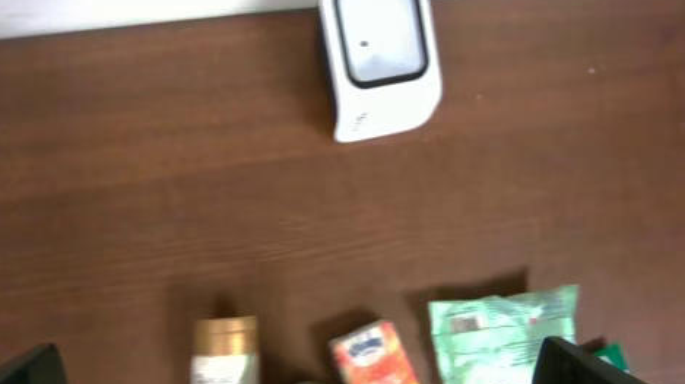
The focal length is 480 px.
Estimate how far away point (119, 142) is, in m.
0.420
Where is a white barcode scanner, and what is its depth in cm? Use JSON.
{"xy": [379, 31], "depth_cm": 38.2}
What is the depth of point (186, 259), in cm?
40.2
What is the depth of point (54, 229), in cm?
39.7
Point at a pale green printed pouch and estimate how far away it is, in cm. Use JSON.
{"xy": [492, 329], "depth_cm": 38.7}
